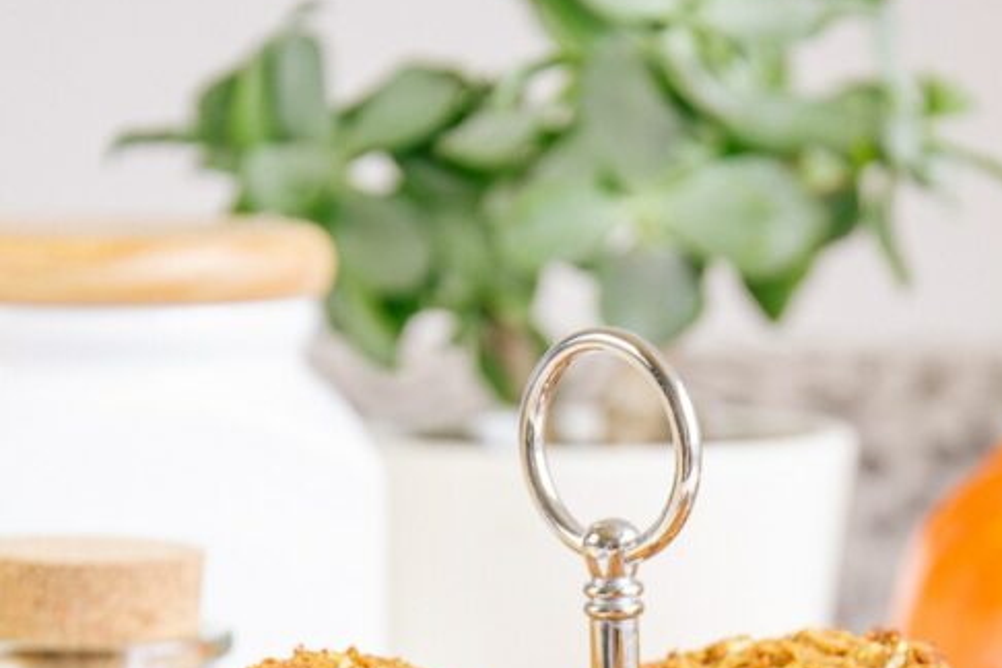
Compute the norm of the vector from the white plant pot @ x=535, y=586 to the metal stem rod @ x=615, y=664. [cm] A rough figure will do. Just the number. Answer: 45
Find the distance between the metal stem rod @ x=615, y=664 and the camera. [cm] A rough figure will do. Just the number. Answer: 88
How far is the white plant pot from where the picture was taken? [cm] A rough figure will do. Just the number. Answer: 132
